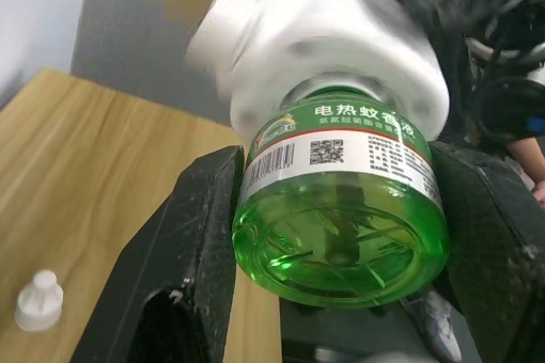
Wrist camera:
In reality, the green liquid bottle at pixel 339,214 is 0.04 m wide.
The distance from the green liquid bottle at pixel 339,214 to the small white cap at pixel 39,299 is 0.28 m.
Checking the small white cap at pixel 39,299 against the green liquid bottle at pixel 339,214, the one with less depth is the green liquid bottle.
